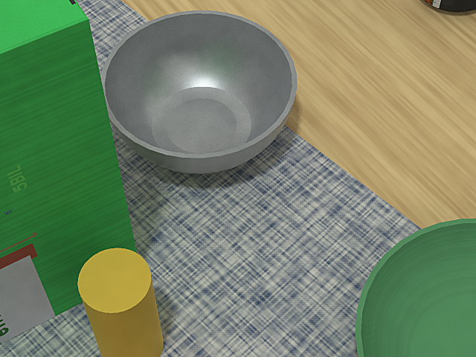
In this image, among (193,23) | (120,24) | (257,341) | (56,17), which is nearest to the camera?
(56,17)

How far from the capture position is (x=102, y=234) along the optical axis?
421 millimetres

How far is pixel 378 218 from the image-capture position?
494 mm

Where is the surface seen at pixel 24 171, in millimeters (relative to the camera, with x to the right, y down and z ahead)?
(-92, -3, 352)

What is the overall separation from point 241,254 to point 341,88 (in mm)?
149

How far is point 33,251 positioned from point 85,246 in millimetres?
30

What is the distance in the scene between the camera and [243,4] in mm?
604

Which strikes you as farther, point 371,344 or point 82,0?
point 82,0

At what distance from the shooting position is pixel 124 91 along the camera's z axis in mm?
520

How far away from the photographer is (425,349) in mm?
441

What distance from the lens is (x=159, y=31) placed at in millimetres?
529

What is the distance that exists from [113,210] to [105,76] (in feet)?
0.385

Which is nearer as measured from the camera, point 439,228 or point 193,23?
point 439,228

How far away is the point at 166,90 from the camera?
54.3 cm

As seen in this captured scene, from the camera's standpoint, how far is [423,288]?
0.456m

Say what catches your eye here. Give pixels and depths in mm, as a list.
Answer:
- cylinder [121, 304]: 377 mm

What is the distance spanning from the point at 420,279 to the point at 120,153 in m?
0.203

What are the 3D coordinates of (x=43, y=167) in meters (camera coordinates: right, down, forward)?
(-0.085, -0.005, 0.357)
